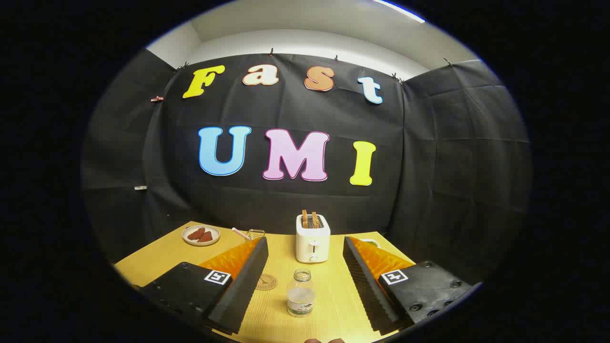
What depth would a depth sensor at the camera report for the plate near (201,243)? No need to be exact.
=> 510 millimeters
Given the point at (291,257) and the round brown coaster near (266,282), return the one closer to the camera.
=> the round brown coaster near (266,282)
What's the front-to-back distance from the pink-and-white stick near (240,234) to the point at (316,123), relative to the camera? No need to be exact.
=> 339 millimeters
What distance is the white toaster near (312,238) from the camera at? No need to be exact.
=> 489 millimeters
